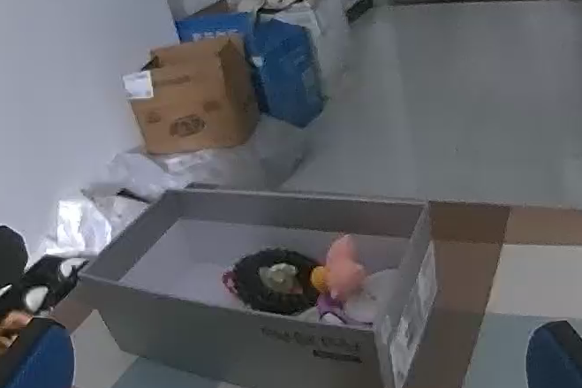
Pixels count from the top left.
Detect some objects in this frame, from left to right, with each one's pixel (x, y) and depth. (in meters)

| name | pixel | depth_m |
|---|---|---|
| white bag | [83, 224] | 1.115 |
| brown cardboard box | [191, 96] | 1.200 |
| pink toy | [342, 277] | 0.280 |

